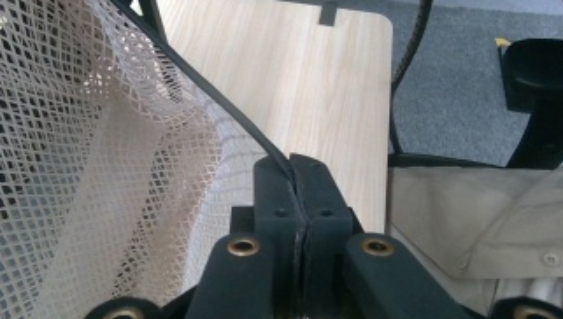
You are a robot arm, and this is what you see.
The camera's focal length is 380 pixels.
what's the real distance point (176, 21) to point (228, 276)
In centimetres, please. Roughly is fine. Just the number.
51
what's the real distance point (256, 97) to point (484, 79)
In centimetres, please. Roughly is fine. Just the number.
120
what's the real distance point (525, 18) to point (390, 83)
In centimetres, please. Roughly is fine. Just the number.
143
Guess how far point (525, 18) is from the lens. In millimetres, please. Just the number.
1557
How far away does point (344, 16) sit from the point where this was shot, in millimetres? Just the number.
524
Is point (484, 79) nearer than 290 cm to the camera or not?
Yes
